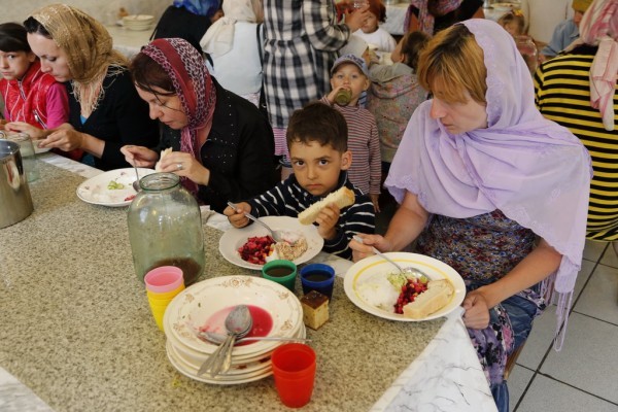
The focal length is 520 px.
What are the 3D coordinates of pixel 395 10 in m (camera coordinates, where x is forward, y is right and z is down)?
(5.16, 0.86, -1.95)

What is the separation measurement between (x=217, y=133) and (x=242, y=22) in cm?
163

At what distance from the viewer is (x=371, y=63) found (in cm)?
361

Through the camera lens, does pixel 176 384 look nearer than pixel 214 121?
Yes

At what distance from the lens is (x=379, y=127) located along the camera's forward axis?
3277 millimetres

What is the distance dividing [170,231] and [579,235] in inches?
47.1

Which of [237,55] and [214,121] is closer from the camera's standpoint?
[214,121]

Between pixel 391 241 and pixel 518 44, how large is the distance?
6.85 feet

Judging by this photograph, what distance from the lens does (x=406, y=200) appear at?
188 cm

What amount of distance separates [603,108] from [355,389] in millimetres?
1701

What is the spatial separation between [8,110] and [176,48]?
4.57 ft

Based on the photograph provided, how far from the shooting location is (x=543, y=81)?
2.21m

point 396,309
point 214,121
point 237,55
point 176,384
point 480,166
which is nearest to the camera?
point 176,384

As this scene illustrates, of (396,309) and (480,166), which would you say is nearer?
(396,309)

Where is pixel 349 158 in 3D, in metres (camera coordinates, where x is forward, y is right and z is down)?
(1.82, 0.14, -0.17)

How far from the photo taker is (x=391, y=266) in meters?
1.39

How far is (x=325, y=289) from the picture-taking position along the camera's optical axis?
122cm

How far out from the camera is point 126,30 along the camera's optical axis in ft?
15.8

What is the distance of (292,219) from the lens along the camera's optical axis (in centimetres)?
162

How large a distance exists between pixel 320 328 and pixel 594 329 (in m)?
2.01

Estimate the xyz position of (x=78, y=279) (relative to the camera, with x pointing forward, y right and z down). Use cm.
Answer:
(136, -61, 19)

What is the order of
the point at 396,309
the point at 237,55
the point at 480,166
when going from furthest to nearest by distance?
the point at 237,55 > the point at 480,166 > the point at 396,309

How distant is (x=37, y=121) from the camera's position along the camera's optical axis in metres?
2.67
